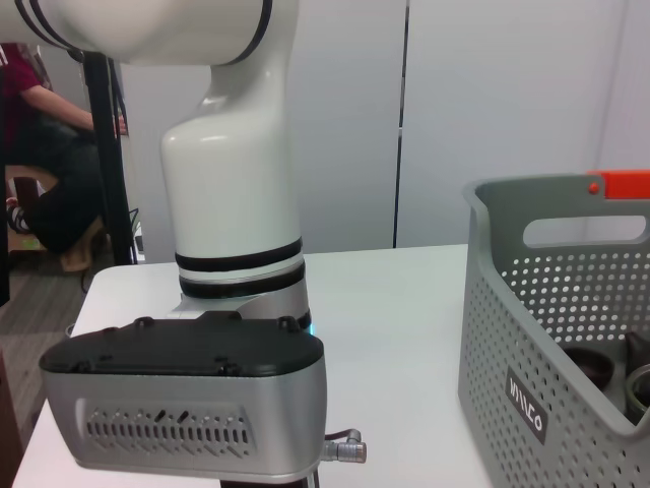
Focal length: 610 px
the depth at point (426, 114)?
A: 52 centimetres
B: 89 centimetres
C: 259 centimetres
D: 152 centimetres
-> B
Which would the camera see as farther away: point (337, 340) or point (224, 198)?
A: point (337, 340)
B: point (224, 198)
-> A
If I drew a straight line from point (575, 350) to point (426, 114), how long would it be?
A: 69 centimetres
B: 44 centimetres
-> B
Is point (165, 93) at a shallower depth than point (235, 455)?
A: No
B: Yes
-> A
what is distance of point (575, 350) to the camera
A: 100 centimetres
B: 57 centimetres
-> B
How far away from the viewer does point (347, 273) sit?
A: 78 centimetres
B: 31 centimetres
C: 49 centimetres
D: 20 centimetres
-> A
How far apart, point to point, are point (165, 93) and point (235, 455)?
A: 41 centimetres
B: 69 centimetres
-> B
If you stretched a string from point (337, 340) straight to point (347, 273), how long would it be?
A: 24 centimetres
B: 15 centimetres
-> B
